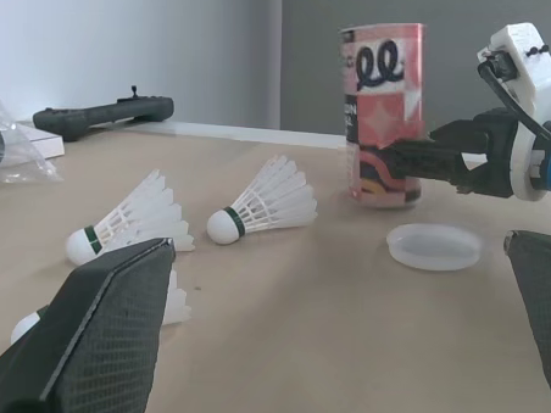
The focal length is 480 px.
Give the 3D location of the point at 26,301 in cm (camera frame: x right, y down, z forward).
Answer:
(-14.5, 5.5, 28.2)

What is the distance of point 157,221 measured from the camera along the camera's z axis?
33.8cm

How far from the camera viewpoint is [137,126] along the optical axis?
78.8 cm

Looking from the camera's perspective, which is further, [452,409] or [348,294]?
[348,294]

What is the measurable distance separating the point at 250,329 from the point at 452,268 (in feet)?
0.502

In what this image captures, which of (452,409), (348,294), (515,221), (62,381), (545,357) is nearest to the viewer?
(62,381)

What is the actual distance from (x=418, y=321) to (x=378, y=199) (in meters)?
0.182

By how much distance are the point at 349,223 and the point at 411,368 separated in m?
0.190

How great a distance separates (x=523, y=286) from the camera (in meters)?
0.092

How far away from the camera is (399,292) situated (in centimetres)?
29.3

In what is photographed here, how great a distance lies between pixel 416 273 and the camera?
31.9 centimetres

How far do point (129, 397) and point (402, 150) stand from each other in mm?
359

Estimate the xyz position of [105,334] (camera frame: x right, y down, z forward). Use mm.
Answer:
(-24, 18, 67)

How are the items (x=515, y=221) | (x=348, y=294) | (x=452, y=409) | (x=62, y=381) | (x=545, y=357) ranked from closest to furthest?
1. (x=62, y=381)
2. (x=545, y=357)
3. (x=452, y=409)
4. (x=348, y=294)
5. (x=515, y=221)

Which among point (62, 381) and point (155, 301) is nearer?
point (62, 381)

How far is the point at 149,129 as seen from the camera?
78.7 cm

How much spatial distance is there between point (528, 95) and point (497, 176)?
0.191ft

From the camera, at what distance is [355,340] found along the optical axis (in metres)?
0.244

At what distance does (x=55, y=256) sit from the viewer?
33.9cm

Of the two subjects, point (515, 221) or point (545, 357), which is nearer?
point (545, 357)

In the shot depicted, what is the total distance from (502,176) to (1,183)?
461 mm

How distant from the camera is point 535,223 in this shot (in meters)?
0.395

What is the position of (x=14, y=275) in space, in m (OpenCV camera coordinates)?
(-0.168, 0.045, 0.312)
